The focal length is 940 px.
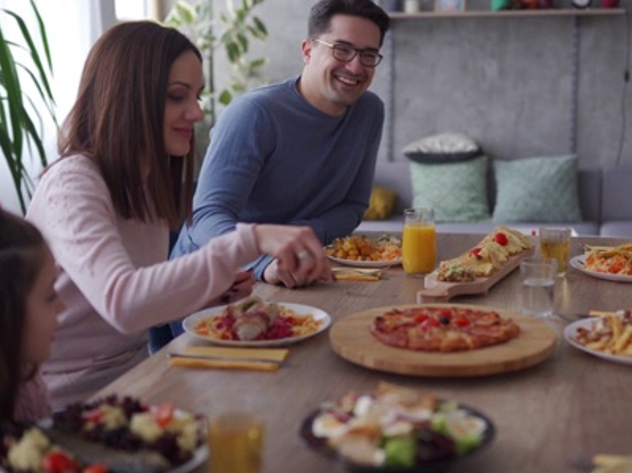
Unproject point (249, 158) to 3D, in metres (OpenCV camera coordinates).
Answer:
(-0.18, -0.21, 2.48)

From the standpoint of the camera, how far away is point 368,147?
2.84 meters

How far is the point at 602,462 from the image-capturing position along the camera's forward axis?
41.3 inches

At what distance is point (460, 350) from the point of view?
4.64 feet

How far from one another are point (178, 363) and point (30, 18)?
2.82 meters

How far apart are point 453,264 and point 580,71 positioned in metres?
3.68

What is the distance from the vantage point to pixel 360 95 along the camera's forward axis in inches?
107

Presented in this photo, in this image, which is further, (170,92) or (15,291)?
(170,92)

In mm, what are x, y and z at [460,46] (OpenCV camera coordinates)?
(835, -1102, 5389)

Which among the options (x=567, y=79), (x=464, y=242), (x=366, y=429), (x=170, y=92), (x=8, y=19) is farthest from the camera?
(x=567, y=79)

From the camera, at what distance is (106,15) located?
14.6 feet

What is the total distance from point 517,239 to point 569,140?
331cm

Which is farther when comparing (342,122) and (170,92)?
(342,122)

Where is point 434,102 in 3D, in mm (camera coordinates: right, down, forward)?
(700, -793, 5490)

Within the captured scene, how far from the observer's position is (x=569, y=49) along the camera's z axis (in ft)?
17.3

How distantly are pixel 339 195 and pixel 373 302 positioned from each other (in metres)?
0.95

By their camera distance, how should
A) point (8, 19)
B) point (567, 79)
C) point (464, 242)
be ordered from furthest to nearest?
point (567, 79) > point (8, 19) > point (464, 242)

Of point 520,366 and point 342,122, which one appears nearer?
point 520,366

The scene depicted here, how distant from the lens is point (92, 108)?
1771 mm

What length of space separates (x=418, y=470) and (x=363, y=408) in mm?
144

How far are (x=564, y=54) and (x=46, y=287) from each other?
14.7 feet

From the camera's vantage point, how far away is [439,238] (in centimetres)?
262

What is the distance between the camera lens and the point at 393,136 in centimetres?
559
